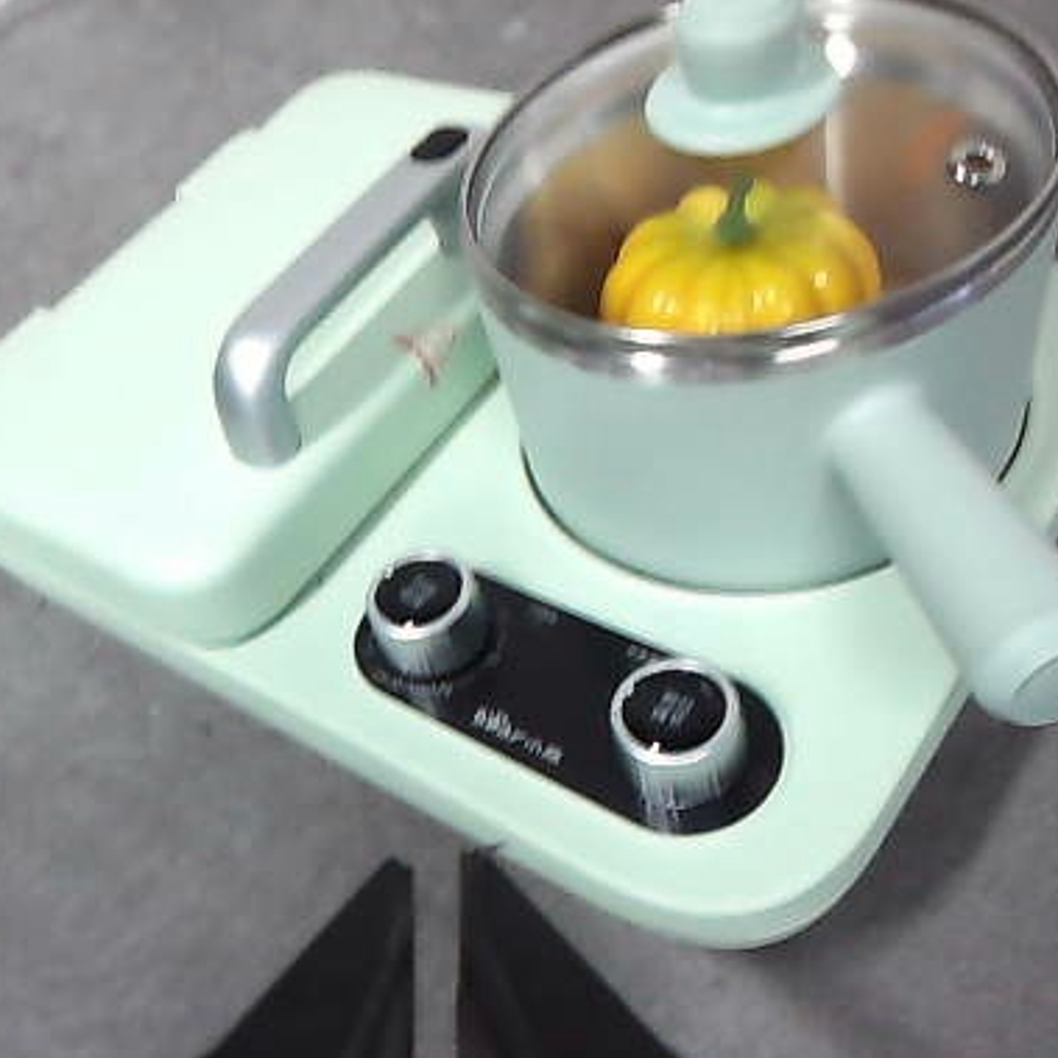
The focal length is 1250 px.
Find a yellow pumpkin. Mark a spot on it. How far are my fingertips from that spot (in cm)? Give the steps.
Where the fingertips would meet: pixel (440, 901), depth ≈ 12.3 cm
Yellow pumpkin: pixel (752, 255), depth ≈ 36.6 cm
Forward = object depth − fingertip depth = 36.6 − 12.3 = 24.3 cm
Right of the fingertips ≈ 9.2 cm
Down from the fingertips ≈ -13.0 cm
Straight-line distance = √(forward² + right² + down²) = √(24.3² + 9.2² + (-13.0)²) = 29.1 cm
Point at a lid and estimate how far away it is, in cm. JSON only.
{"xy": [875, 93], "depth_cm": 35.3}
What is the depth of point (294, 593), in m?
0.397
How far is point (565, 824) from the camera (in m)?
0.328
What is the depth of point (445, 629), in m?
0.356
